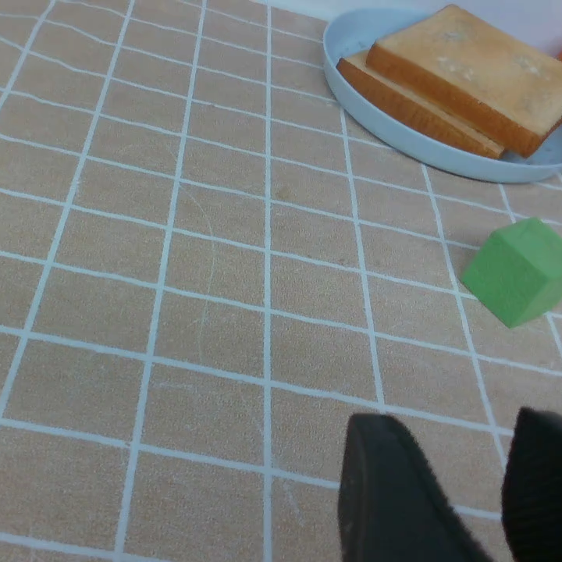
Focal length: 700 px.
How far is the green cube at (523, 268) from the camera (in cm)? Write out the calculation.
True span ~ 4.7 cm
Edge pixels: (488, 309), (555, 232)
Span in pixels = sqrt((555 - 488)**2 + (309 - 232)**2) = 102 px
Distance = focal length * true span / span in pixels = 700 * 4.7 / 102 = 32.3 cm
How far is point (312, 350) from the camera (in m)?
0.299
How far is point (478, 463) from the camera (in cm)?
27.8
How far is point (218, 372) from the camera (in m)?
0.280
